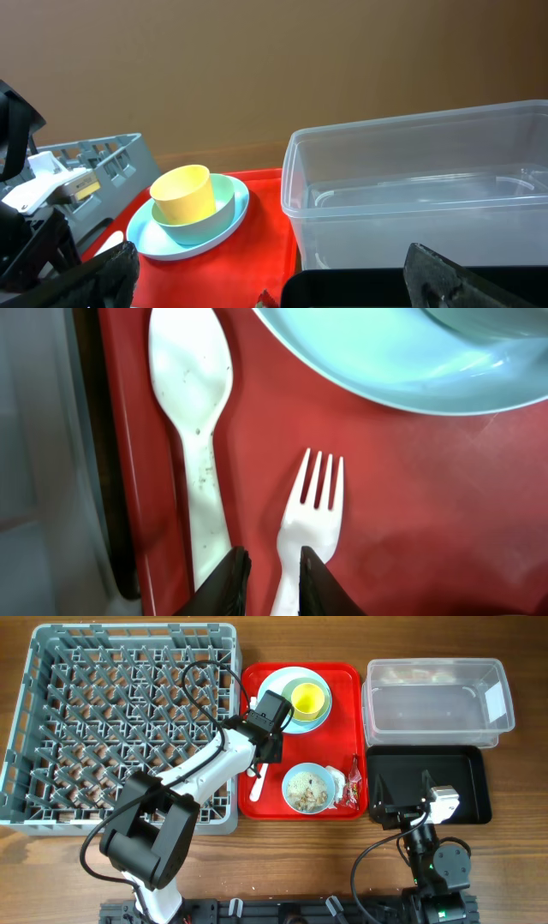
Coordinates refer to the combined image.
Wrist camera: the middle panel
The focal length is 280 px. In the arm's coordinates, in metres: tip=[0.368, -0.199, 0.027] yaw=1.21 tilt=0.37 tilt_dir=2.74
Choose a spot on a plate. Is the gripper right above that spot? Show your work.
Plate: pixel (403, 359)
Where the gripper would land: (271, 529)
Gap right in the picture ≈ 0.054 m
Gap up in the picture ≈ 0.075 m
Picture right, in the arm's axes = (cos(yaw), sin(yaw)) = (cos(1.21), sin(1.21)) = (0.353, 0.936)
Picture up, in the arm's axes = (-sin(yaw), cos(yaw)) = (-0.936, 0.353)
Move = gap right · picture right + gap up · picture up = 0.054 · (0.353, 0.936) + 0.075 · (-0.936, 0.353) = (-0.051, 0.077) m
Target = tip + move = (0.368, -0.199) + (-0.051, 0.077) = (0.317, -0.122) m
Distance to move = √((-0.051)² + 0.077²) = 0.092 m
Lined up (within 0.02 m)? 0.092 ≥ 0.02, so no
